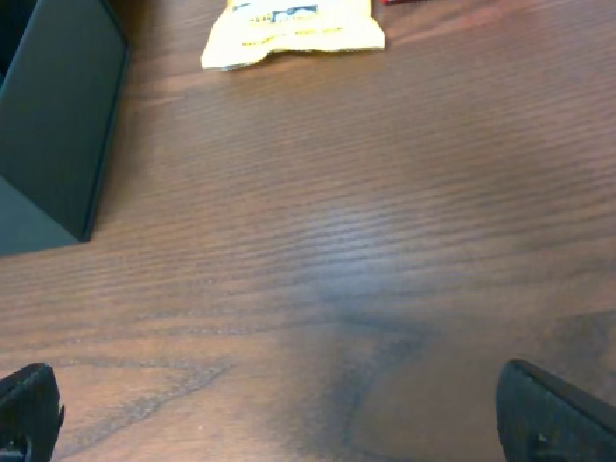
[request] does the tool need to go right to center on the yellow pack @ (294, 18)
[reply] Yes.
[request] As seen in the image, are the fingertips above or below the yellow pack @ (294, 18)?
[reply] Below.
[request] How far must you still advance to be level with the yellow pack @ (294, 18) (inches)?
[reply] 9.1 inches.
